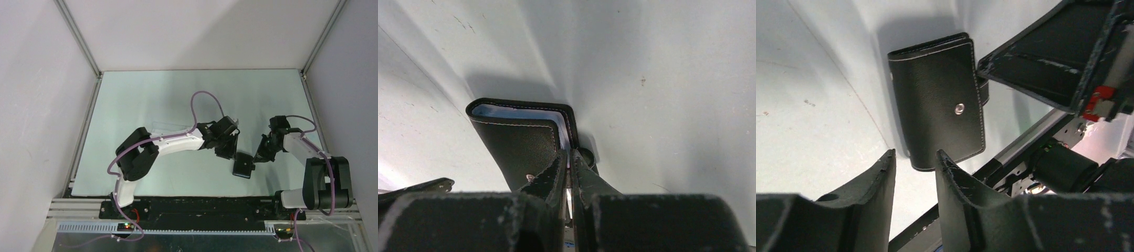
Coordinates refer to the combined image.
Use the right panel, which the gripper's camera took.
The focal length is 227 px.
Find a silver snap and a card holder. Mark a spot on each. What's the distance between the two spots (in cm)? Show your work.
Silver snap: at (959, 109), depth ≈ 19.2 cm
Card holder: at (937, 105), depth ≈ 18.1 cm
Offset across the image ≈ 2.0 cm
Depth offset = 19.2 - 18.1 = 1.1 cm
Straight-line distance = √(offset across the image² + depth offset²) = √(2.0² + 1.1²) = 2.3 cm
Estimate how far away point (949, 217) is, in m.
0.079
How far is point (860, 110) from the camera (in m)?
0.174
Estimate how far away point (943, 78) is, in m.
0.173
